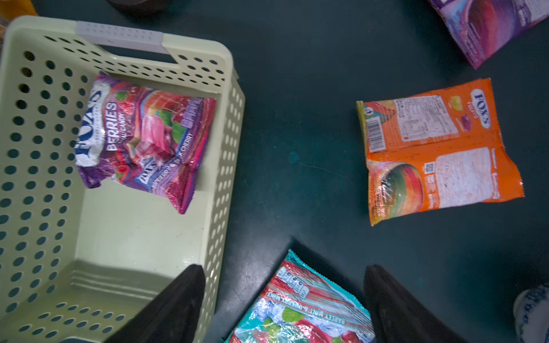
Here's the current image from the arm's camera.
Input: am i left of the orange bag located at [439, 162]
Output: Yes
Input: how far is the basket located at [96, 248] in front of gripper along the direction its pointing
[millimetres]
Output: Something like 114 millimetres.
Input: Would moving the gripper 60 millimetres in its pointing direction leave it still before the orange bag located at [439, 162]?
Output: Yes
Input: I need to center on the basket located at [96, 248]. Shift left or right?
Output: From what I can see, left.
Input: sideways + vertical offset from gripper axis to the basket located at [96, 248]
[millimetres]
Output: It's 240 millimetres to the left and 110 millimetres down in the gripper's frame.
